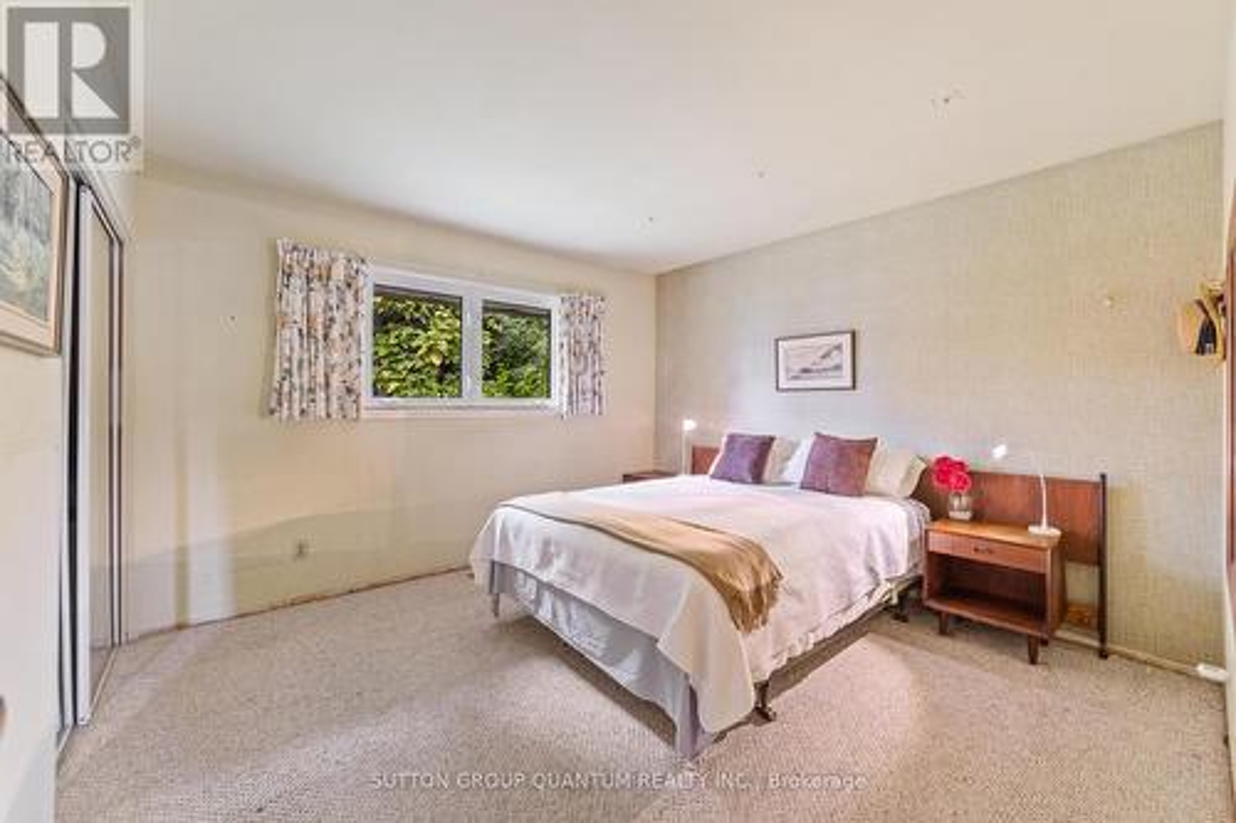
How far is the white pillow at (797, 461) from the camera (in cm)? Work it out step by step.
Edge pixels: (808, 436), (791, 484)
True span ≈ 34.9 cm
Apparent span = √((808 − 791)² + (484 − 436)²) = 51 px
Focal length ≈ 520 px
Depth = focal length × true span / apparent span = 520 × 34.9 / 51 = 355.8 cm
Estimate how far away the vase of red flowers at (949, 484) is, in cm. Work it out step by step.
Edge pixels: (950, 455), (951, 519)
True span ≈ 35.5 cm
Apparent span = √((951 − 950)² + (519 − 455)²) = 64 px
Depth = focal length × true span / apparent span = 520 × 35.5 / 64 = 288.4 cm
